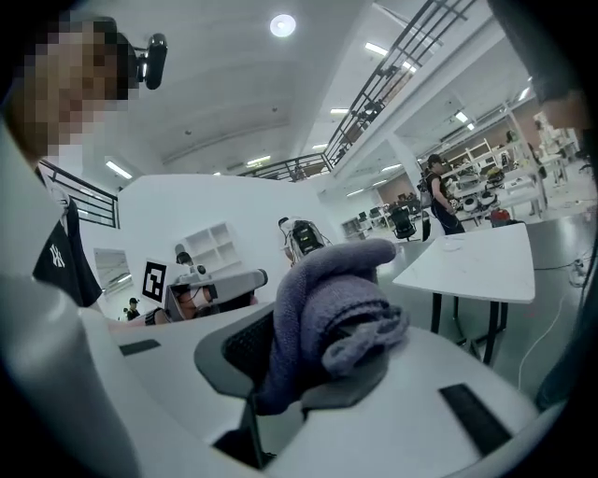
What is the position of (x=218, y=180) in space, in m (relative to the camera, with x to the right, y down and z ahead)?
(-1.439, -1.010, 2.286)

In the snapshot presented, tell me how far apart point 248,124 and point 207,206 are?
15.336 ft

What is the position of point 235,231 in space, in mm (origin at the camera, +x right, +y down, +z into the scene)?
(-1015, -80, 2233)

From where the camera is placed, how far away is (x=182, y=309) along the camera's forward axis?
6.23 inches

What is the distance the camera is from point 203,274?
23.5 centimetres

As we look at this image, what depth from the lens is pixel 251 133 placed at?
510.5 cm

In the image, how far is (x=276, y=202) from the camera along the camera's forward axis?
2570 mm

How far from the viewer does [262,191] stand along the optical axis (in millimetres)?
2517

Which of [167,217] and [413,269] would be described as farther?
[167,217]

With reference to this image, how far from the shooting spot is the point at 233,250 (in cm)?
215.0

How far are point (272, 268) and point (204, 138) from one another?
5785 millimetres

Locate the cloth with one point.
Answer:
(330,303)

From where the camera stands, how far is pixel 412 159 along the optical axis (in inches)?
82.95

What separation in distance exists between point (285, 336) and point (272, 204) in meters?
2.565

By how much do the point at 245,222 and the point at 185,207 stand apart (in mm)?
1099

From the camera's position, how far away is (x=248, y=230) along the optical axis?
7.541ft

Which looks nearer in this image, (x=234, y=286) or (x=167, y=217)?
(x=234, y=286)

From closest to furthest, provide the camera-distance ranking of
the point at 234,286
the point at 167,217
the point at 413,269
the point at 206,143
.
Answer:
the point at 234,286, the point at 413,269, the point at 167,217, the point at 206,143
